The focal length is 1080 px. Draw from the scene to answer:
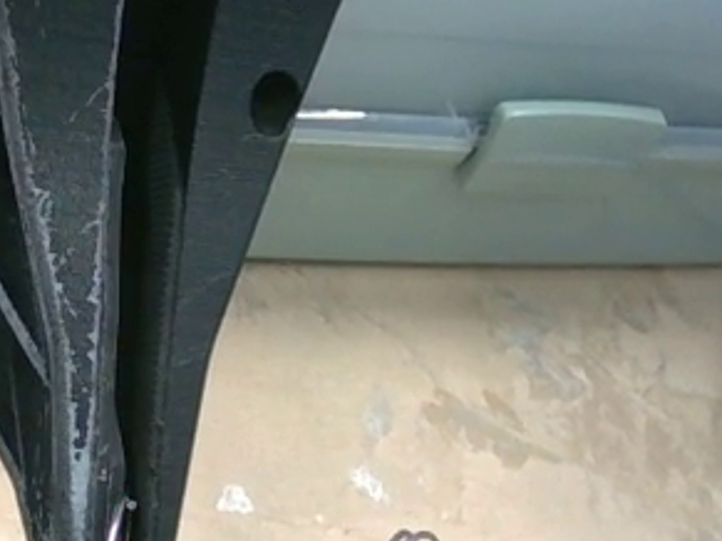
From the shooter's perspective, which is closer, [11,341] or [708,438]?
[11,341]

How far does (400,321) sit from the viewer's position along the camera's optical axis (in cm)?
61.7

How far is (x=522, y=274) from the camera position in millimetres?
672

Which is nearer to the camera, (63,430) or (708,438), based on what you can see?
(63,430)

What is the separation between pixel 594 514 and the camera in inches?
22.51

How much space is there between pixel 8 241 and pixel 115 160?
0.105 feet

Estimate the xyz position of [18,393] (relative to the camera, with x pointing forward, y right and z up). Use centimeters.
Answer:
(16.7, -5.5, -2.0)

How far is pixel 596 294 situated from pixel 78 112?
562 millimetres

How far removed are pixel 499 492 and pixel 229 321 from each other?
163 millimetres

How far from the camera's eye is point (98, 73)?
14.7 cm

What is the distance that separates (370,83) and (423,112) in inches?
1.37

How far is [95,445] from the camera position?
5.78 inches

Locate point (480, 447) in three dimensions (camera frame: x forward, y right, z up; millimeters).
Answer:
(577, 58, -92)

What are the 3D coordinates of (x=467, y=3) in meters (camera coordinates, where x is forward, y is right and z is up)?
(0.512, 0.043, 0.117)

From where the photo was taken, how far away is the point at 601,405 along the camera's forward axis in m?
0.622

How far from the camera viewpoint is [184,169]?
156 millimetres

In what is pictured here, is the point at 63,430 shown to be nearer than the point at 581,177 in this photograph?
Yes

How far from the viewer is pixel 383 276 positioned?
636 mm

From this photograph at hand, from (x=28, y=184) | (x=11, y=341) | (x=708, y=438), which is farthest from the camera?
(x=708, y=438)

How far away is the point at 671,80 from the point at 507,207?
9.7cm

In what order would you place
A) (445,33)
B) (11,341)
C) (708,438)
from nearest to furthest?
(11,341)
(445,33)
(708,438)

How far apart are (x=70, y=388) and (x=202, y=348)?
0.021 metres

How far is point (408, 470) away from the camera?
1.812 feet
